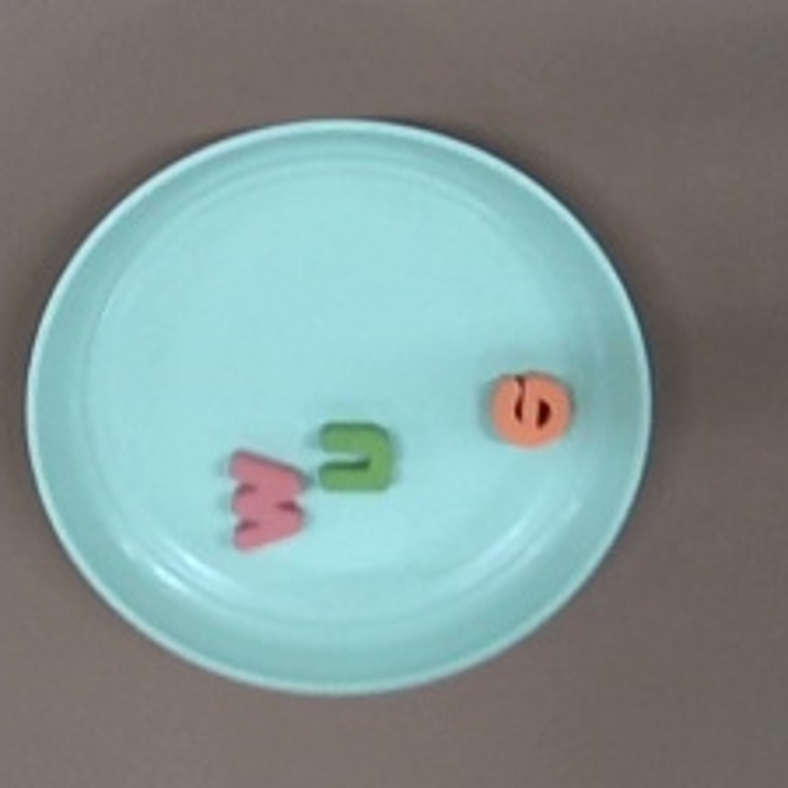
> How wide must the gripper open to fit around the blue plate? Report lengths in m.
0.198
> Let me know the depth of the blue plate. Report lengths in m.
0.433
